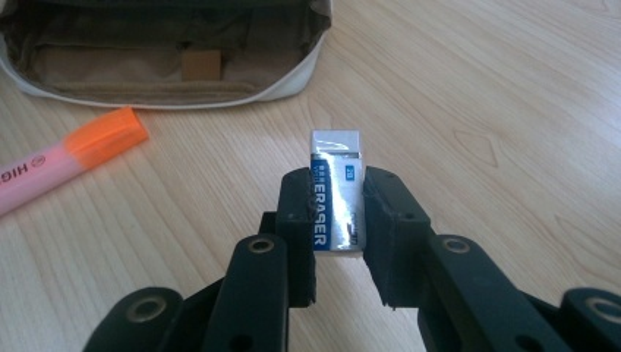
| open pouch pixel | (169, 52) |
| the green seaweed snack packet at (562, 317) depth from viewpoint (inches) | No green seaweed snack packet in this image. |
| closer one (the small eraser, pixel (350, 93)) | small eraser |
